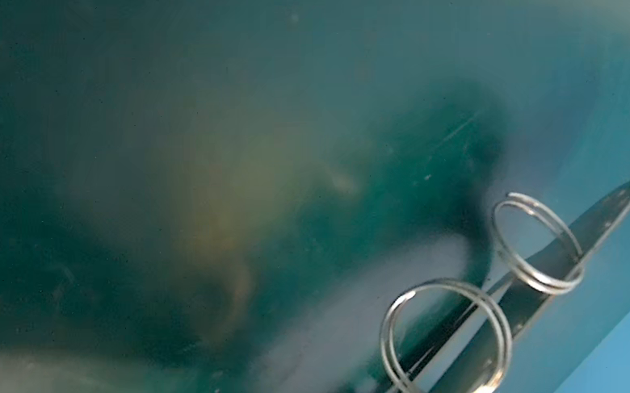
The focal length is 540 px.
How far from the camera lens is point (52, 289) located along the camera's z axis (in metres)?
0.066

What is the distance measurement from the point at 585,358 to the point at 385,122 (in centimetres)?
60.6

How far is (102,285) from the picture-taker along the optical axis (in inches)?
2.82

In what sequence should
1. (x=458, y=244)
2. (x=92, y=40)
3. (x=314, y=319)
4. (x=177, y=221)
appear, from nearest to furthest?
(x=92, y=40) < (x=177, y=221) < (x=314, y=319) < (x=458, y=244)

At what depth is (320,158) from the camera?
8.8 centimetres

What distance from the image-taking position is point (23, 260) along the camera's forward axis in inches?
2.40

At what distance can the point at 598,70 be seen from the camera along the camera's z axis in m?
0.143

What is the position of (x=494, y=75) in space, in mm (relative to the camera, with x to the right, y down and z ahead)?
(35, -21, 111)

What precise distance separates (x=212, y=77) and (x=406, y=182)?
0.056 m

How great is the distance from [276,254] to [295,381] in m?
0.047

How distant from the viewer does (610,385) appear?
583 mm

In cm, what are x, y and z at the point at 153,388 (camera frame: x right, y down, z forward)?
(-2.9, 3.2, 9.2)

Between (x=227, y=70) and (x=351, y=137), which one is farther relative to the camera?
(x=351, y=137)

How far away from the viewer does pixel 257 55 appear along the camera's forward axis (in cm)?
6.9

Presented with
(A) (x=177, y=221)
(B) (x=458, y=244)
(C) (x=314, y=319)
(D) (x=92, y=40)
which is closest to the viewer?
(D) (x=92, y=40)

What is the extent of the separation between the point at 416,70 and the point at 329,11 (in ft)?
0.081

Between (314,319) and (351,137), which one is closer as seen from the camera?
(351,137)

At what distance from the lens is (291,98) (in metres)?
0.077

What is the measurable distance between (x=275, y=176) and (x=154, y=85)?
0.026 m

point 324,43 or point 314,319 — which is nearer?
point 324,43

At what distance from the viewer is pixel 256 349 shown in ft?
0.353

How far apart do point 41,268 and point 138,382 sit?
0.033m

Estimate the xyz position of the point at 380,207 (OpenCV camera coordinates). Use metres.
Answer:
(0.013, 0.003, 0.110)
